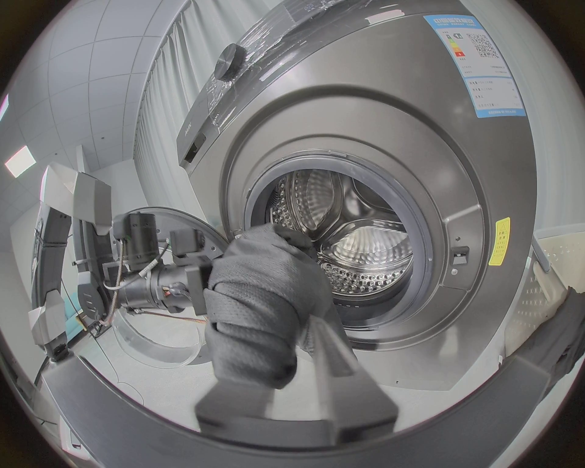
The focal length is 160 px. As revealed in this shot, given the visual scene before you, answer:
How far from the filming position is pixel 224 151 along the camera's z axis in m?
0.242

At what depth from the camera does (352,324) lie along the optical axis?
267mm

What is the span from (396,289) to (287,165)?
0.902 feet

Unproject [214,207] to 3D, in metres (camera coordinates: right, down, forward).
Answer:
(-0.182, -0.060, 0.345)

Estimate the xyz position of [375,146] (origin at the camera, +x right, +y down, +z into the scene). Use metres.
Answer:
(0.082, -0.086, 0.134)

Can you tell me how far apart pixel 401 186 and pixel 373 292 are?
0.813ft

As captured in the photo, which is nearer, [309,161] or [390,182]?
[390,182]

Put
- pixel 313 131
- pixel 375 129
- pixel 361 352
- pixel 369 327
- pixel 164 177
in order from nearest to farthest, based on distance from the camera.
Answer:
pixel 375 129 < pixel 313 131 < pixel 369 327 < pixel 361 352 < pixel 164 177

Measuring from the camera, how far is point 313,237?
59.6cm

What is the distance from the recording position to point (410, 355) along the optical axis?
0.682 feet

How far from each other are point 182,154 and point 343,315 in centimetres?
51.9

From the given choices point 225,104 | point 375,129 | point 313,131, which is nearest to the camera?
point 375,129

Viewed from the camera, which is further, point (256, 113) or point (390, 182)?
point (256, 113)

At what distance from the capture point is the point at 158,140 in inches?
56.81

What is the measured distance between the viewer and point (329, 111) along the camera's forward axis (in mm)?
138

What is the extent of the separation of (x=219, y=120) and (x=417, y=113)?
0.881 ft

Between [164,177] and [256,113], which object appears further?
[164,177]

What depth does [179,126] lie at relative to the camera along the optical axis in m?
1.076

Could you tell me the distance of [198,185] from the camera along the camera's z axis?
1.128 feet

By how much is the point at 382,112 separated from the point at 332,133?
0.056 meters

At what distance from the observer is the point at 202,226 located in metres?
0.316

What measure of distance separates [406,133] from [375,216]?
35.9cm

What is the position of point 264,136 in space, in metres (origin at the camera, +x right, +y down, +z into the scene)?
(-0.039, -0.134, 0.196)
